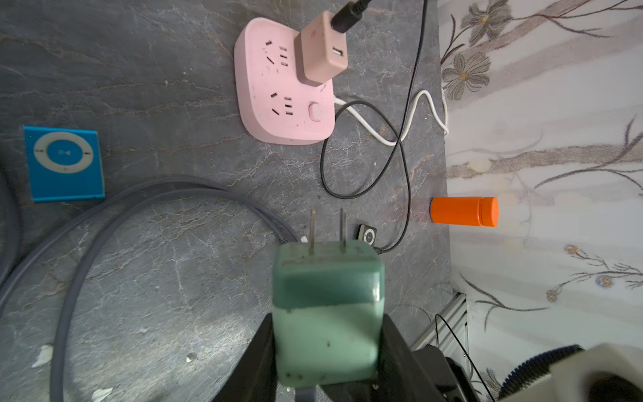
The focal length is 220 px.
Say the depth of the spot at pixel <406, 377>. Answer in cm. The spot at pixel <406, 377> has a depth from the camera of 6.2 centimeters.
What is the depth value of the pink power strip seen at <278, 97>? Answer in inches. The pink power strip seen at <278, 97> has a depth from the camera of 8.0 inches.
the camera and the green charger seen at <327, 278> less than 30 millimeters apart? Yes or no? no
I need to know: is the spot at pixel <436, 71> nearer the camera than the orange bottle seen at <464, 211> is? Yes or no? no
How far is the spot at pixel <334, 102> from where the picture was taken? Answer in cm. From where the picture was taken, the spot at pixel <334, 102> is about 24.7 centimeters away.
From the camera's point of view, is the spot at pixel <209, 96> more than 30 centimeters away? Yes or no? no
